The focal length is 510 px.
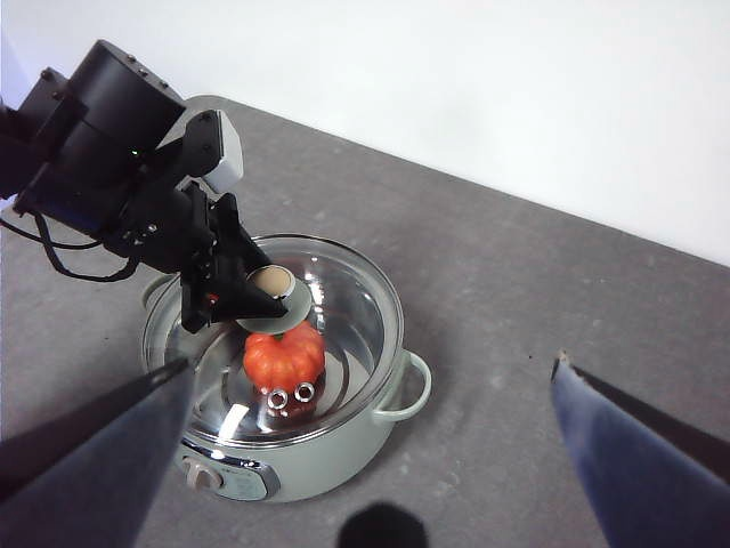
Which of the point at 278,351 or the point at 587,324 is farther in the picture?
the point at 587,324

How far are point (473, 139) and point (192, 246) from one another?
555 millimetres

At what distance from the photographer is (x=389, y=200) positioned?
2.720ft

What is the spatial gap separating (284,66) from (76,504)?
92.3cm

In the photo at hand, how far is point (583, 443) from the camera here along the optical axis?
0.376 feet

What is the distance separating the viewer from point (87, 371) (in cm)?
60.5

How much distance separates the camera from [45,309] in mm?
665

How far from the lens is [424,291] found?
698mm

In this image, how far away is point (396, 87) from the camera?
2.706 ft

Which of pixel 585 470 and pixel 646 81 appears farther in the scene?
pixel 646 81

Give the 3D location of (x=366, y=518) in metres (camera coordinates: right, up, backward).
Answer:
(-0.007, -0.238, -0.498)

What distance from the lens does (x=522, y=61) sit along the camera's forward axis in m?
0.697

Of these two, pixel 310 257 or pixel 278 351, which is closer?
pixel 278 351

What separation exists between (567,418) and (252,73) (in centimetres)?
96.4

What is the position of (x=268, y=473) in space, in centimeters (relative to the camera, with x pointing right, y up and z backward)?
(-8.7, -16.6, -42.6)

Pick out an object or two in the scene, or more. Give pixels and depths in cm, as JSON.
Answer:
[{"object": "pot", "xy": [341, 457], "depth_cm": 45.3}, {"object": "lid", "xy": [355, 306], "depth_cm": 55.7}, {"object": "orange pumpkin", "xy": [282, 356], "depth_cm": 49.2}]

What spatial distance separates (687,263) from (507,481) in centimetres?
43.8

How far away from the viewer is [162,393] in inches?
4.28
